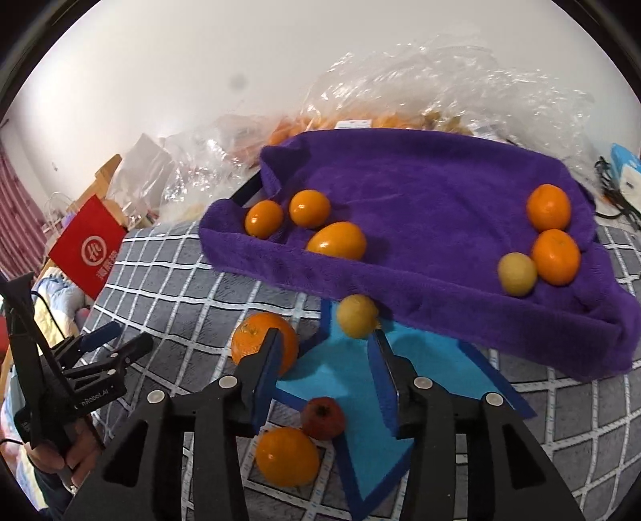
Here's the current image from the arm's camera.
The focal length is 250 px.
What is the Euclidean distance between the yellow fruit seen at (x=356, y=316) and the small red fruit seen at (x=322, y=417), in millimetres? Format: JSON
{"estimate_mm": 56}
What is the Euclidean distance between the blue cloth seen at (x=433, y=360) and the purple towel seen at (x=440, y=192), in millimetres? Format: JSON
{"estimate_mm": 154}
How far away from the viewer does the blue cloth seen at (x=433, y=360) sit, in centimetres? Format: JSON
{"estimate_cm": 12.3}
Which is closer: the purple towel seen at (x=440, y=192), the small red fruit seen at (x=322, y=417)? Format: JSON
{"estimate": "small red fruit"}
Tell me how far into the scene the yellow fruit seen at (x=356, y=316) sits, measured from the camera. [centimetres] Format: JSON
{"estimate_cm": 13.2}
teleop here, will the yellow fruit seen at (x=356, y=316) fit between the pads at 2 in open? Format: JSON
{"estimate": true}
